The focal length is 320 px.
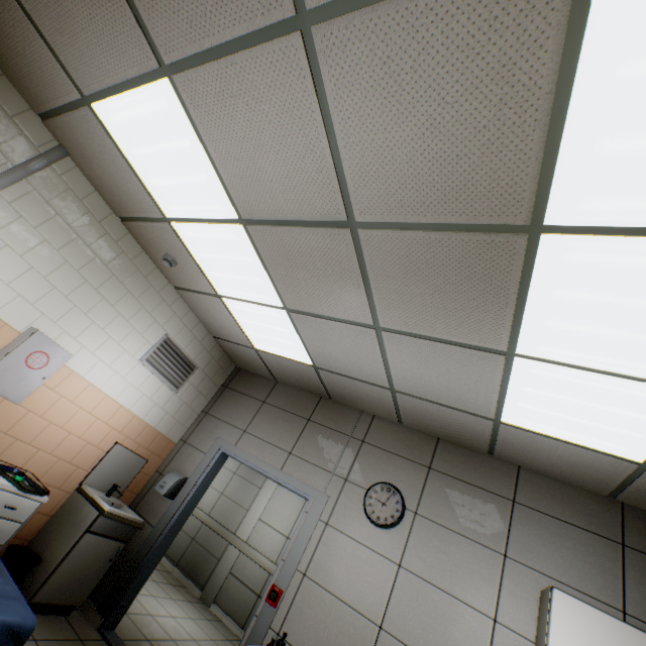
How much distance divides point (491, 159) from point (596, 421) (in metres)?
2.09

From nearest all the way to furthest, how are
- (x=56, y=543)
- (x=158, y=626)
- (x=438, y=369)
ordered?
(x=438, y=369) → (x=56, y=543) → (x=158, y=626)

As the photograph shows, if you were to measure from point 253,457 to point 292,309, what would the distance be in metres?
2.22

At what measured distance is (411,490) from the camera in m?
3.47

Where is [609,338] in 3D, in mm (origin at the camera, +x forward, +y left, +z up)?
(1807, -1601, -88)

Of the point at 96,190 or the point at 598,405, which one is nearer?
the point at 598,405

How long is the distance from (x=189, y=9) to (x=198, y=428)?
4.64 meters

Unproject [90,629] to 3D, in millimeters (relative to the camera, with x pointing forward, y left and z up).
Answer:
(3348, 2411, -3175)

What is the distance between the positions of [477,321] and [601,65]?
54.7 inches

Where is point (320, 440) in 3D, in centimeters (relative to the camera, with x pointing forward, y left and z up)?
(415, 3, -151)

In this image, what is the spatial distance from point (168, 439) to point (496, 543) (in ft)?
13.6

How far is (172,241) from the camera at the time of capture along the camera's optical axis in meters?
3.37

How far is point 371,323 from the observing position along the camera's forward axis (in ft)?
9.05

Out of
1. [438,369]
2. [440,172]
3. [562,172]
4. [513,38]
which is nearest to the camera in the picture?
[513,38]

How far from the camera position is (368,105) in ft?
4.97

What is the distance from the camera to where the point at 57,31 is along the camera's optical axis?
2.07 meters

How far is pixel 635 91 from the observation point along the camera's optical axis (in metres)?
1.09

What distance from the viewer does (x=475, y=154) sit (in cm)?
146

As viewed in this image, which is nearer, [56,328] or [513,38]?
[513,38]

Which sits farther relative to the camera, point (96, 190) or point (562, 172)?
point (96, 190)

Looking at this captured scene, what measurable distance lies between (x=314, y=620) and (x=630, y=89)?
13.6 ft

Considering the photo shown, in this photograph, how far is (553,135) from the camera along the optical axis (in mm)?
1288

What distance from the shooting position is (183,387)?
4664mm
